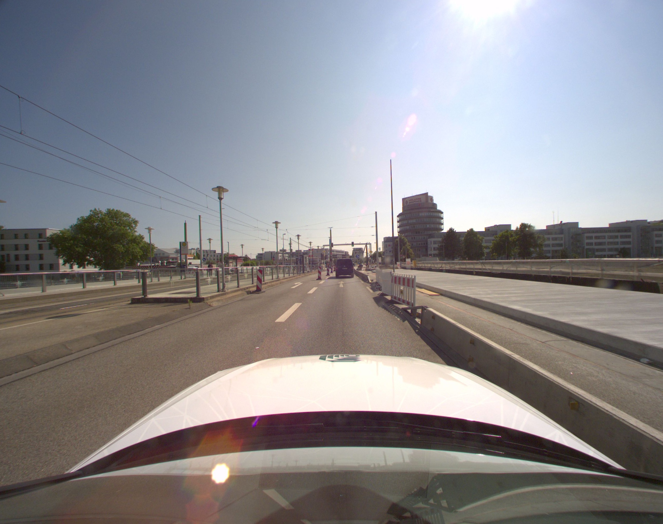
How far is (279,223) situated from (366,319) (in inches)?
601

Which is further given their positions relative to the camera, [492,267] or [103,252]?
[103,252]

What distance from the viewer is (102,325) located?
18.8 ft

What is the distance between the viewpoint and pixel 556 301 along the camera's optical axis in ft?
24.2

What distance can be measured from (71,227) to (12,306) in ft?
269

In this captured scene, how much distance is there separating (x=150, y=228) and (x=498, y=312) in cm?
2434

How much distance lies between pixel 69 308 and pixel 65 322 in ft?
9.91

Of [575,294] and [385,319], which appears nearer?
[385,319]

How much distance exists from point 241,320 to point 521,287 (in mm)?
11515

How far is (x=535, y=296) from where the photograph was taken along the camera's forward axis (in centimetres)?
840

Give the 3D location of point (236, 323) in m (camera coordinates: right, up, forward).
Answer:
(-2.57, -1.59, 6.39)

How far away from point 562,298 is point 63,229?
90.1 meters

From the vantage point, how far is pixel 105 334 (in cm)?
504

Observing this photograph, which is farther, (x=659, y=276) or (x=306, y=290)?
(x=306, y=290)

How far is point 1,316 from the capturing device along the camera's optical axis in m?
7.27

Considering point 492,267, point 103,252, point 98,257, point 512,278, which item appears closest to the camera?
point 512,278

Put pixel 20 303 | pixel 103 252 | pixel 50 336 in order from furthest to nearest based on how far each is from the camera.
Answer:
pixel 103 252 → pixel 20 303 → pixel 50 336

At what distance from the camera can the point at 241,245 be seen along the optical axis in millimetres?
38512

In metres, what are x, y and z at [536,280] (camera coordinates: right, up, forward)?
(10.62, -1.06, 13.17)

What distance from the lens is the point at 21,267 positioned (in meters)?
70.7

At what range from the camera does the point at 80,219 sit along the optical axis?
67.3 metres

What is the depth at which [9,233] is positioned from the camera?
70.4m

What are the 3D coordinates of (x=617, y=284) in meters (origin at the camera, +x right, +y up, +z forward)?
(10.99, -0.94, 9.68)
